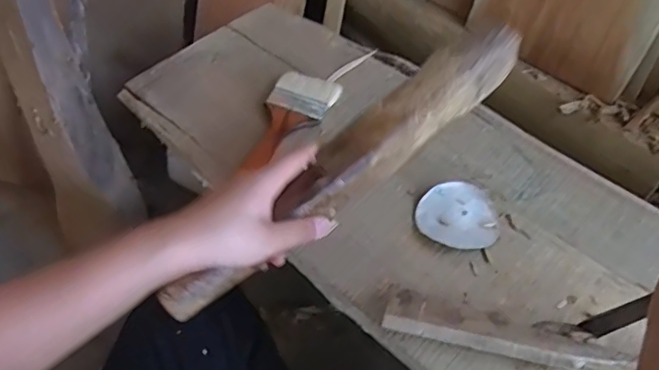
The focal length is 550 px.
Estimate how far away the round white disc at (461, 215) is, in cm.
57.1
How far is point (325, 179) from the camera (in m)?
0.44
